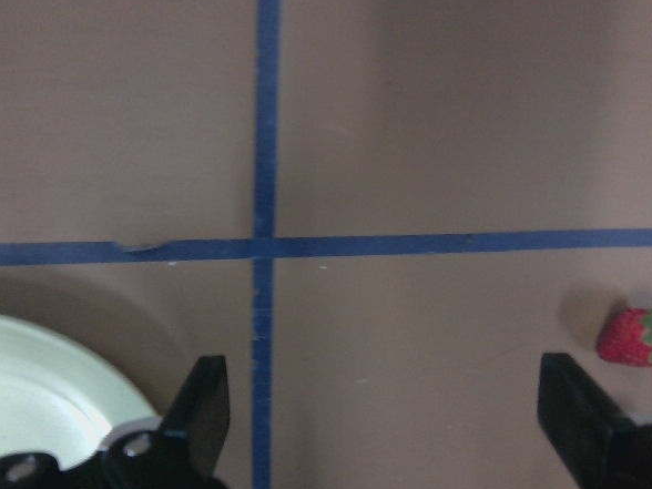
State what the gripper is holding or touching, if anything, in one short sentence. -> The gripper is open and doesn't appear to be holding anything.
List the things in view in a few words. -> Strawberry, pale round dish, blue tape, black gripper fingers, tan surface
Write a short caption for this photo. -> Open gripper above a taped tan surface
Tell me the distance between pixel (x=490, y=90) and pixel (x=248, y=22). Measure in cm. Roughly is fine. Answer in JSON. -> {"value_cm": 11}
